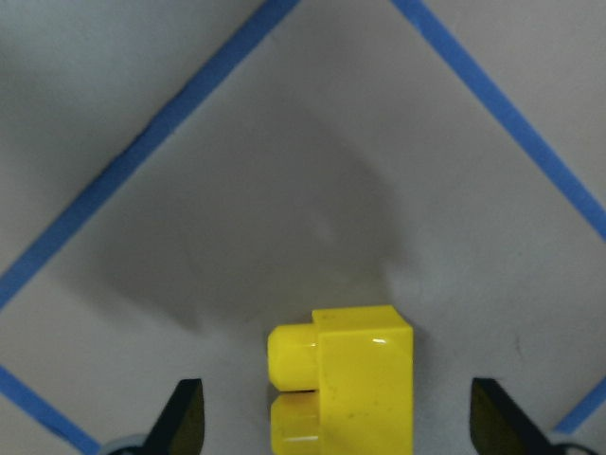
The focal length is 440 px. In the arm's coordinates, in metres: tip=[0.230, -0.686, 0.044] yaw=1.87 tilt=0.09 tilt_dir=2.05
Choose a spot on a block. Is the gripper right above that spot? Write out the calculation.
Block: at (346, 378)
Where the gripper would land: (333, 370)
Offset right in the picture ≈ 0.004 m
Offset up in the picture ≈ -0.002 m
Picture right, in the arm's axes = (cos(yaw), sin(yaw)) = (cos(1.87), sin(1.87)) = (-0.295, 0.956)
Picture up, in the arm's axes = (-sin(yaw), cos(yaw)) = (-0.956, -0.295)
Move = offset right × picture right + offset up × picture up = 0.004 × (-0.295, 0.956) + (-0.002) × (-0.956, -0.295) = (0.001, 0.004) m
Goal = tip + move = (0.230, -0.686) + (0.001, 0.004) = (0.231, -0.682) m
Distance to move = √(0.001² + 0.004²) = 0.004 m
Lined up (within 0.02 m)? 0.004 < 0.02, so yes
